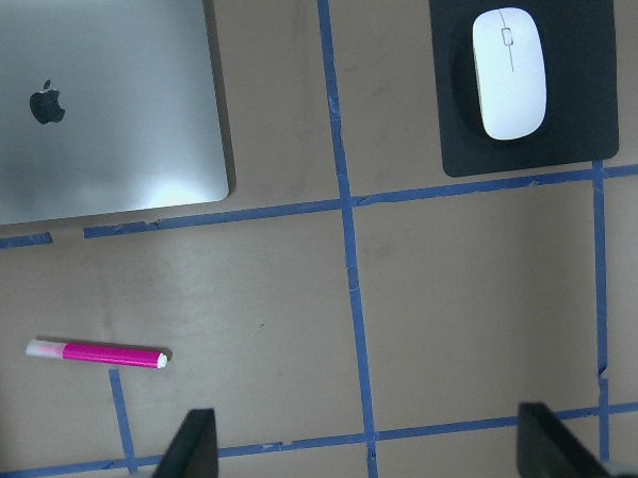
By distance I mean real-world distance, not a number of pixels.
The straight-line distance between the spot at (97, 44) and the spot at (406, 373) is 420 mm.
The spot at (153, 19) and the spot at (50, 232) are 220 mm apart.
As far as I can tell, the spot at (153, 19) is 437 mm from the camera.
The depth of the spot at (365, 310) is 483 mm.
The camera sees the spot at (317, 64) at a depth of 447 mm.
